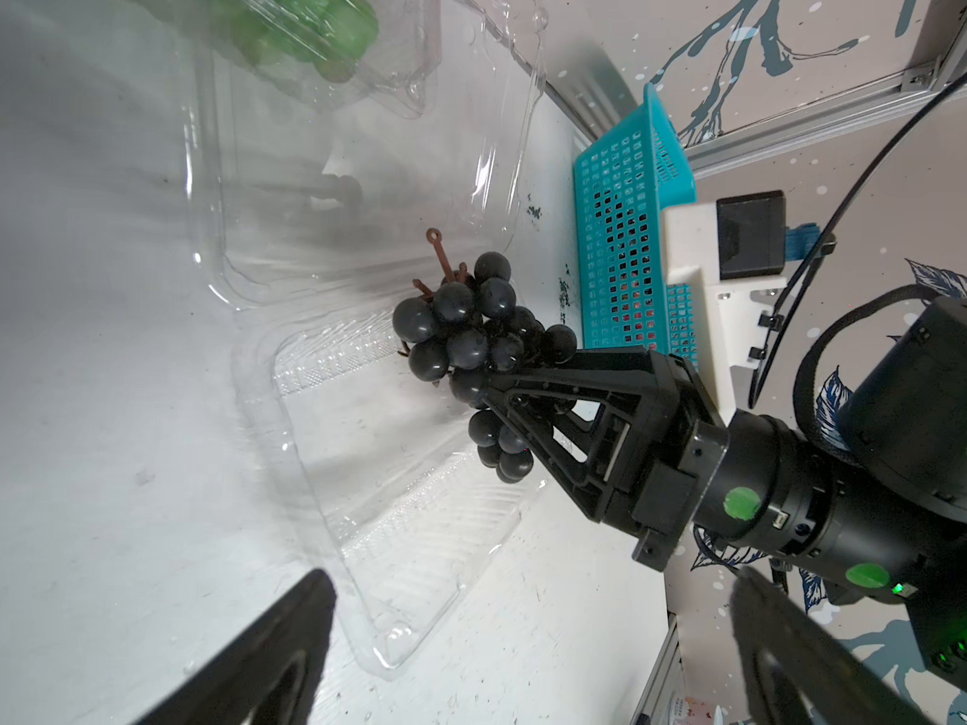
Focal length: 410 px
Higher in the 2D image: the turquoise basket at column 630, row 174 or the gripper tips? The turquoise basket at column 630, row 174.
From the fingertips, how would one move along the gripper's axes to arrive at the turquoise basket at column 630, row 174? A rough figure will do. Right: 107 mm, then up: 52 mm, then forward: 403 mm.
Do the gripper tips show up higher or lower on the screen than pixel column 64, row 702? Higher.
